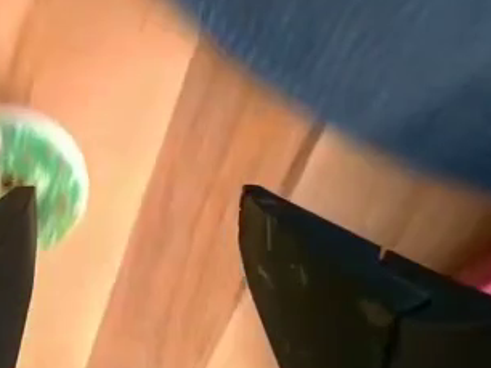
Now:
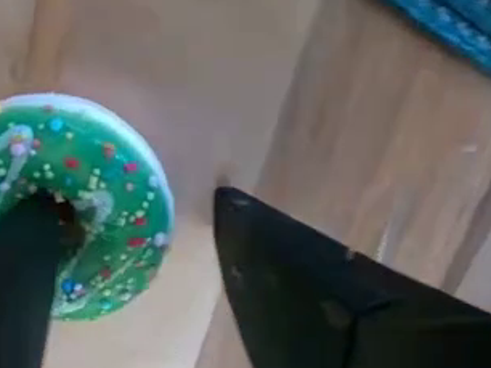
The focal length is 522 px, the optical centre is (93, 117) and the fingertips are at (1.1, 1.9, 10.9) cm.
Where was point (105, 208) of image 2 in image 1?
[44, 184]
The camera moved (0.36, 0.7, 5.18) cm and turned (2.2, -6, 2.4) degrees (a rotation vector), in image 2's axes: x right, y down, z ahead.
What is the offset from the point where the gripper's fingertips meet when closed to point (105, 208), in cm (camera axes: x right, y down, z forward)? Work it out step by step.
Match in image 1: (44, 184)
Lens distortion: small
Corrected for the turn = (44, 184) rotated by (-2.2, 6, -2.4) degrees = (102, 205)
Parallax in x = 102 − 105 = -3 px, too small to triangulate
Estimated depth ≈ 9.3 cm
Right of the camera = (x − centre x) × depth ÷ focal length = (105 − 93) × 9.3 ÷ 522 = 0.2 cm
Down from the camera = (y − centre y) × depth ÷ focal length = (208 − 117) × 9.3 ÷ 522 = 1.6 cm
Offset = (right, down, depth) − fingertips = (0.2, 1.6, 9.3) − (1.1, 1.9, 10.9) = (-0.9, -0.3, -1.6) cm
Between the fingers? yes
